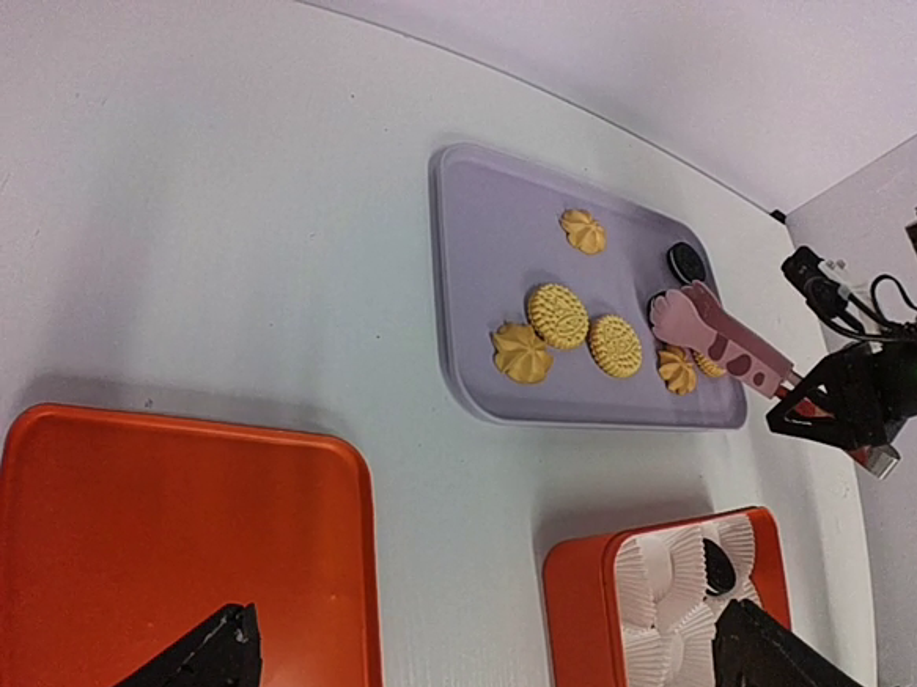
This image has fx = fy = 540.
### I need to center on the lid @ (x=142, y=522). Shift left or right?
Left.

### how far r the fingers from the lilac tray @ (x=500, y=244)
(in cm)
31.9 cm.

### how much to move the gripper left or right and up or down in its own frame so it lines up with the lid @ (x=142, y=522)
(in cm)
Left 15.8 cm / down 6.3 cm.

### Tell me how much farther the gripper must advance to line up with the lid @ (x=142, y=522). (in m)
0.091 m.

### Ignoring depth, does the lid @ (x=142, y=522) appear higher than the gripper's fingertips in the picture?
Yes.

